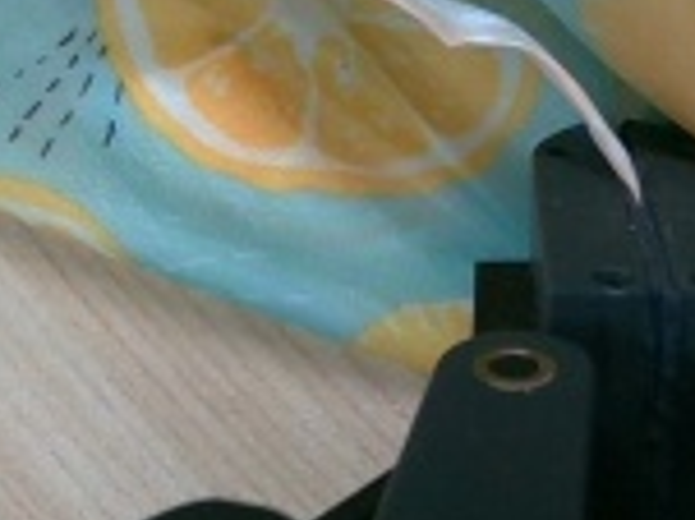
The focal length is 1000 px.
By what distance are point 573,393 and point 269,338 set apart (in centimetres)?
5.2

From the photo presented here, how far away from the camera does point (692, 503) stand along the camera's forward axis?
0.08 metres

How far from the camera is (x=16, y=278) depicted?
0.13 metres

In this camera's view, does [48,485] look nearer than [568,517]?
No

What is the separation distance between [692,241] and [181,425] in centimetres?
6.3

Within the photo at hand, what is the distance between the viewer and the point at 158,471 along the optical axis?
11.8cm

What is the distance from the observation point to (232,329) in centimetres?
12.0

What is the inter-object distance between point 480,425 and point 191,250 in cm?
6.3

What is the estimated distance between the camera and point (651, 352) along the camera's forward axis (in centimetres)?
7.7

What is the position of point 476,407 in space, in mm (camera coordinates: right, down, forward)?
(9, 10, 68)

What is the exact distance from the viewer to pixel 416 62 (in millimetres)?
99

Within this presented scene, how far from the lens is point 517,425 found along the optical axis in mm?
65

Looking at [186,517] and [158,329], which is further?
[158,329]

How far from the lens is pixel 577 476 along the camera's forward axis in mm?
61

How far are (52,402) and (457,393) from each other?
0.07 meters

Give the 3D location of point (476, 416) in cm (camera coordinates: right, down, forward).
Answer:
(0.9, 1.0, 6.7)

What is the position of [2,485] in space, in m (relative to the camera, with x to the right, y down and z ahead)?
(-0.037, 0.024, 0.122)

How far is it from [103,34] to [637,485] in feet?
0.27

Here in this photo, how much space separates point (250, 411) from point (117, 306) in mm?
21

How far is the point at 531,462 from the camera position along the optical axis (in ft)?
0.20
